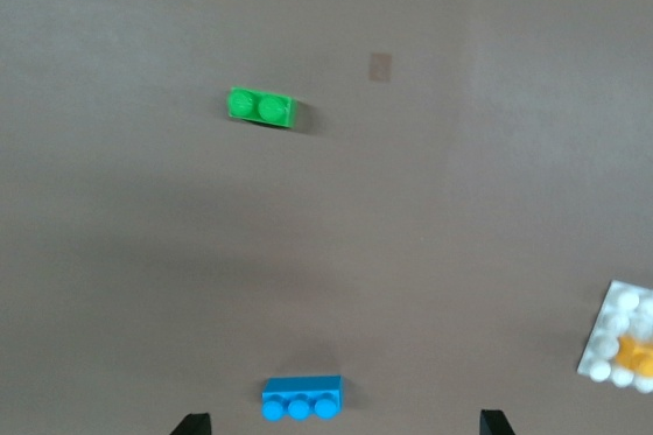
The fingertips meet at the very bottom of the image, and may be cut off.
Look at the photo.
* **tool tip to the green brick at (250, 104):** 38.2 centimeters
